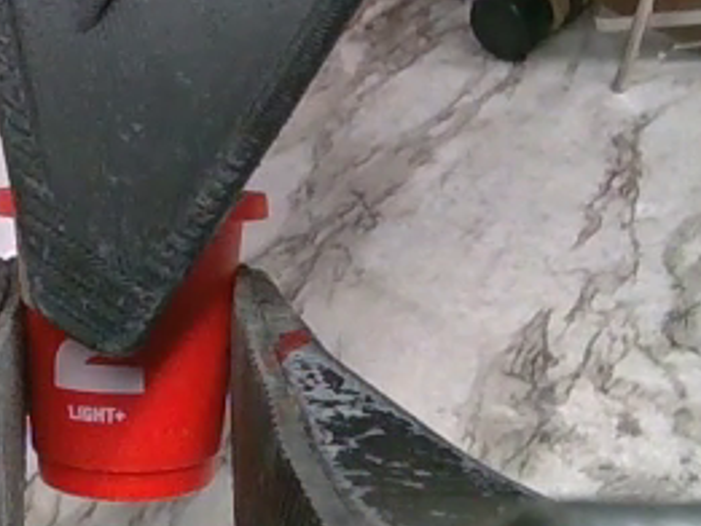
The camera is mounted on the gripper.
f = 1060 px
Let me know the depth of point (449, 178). ~53.8 cm
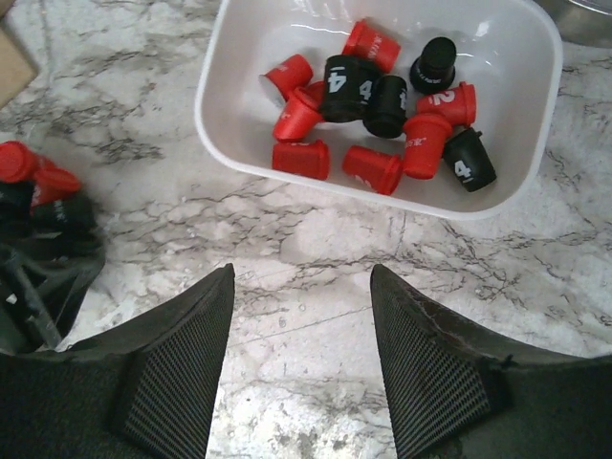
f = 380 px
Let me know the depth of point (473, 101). ~28.2 cm
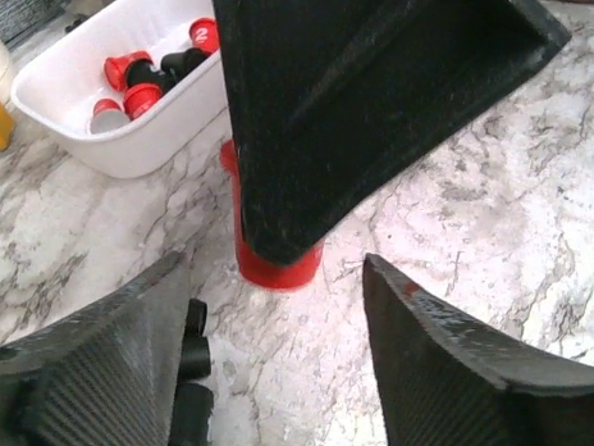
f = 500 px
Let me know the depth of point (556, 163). ~37.5 cm
